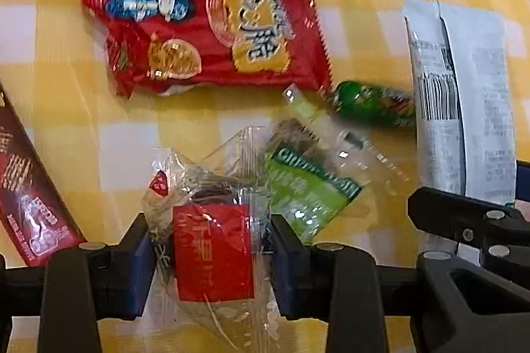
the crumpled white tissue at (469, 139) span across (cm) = can't see any crumpled white tissue
green raisin pack pixel = (309, 181)
required jaw opening for the red label at (212, 250) (cm) = 2
depth reading for the small green candy at (375, 102) (cm) = 24
